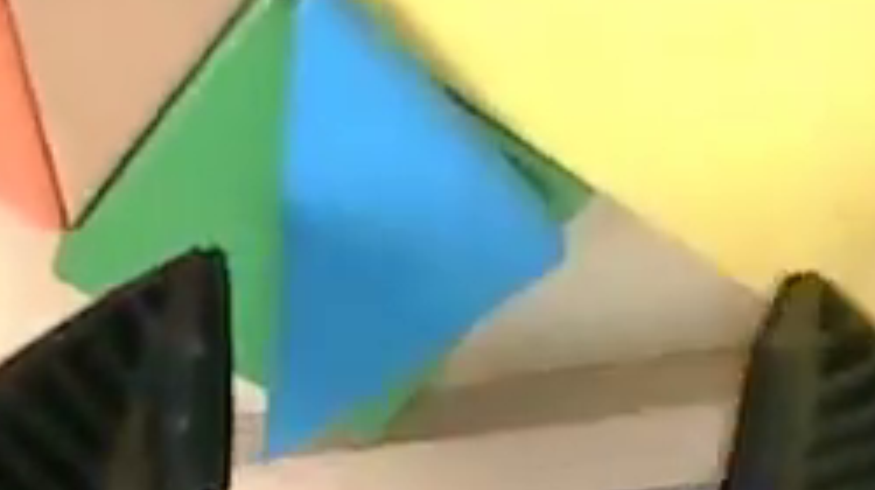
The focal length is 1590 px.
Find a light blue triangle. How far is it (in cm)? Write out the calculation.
Pixel: (414, 225)
Edges: (284, 204), (553, 221)
Span in the image = √((553 - 284)² + (221 - 204)²) = 270 px
True span ≈ 2.5 cm
Distance from the camera = focal length · true span / span in the image = 1590 · 2.5 / 270 = 14.7 cm
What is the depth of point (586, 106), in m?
0.146
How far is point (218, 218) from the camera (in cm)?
14.8
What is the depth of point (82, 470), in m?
0.101
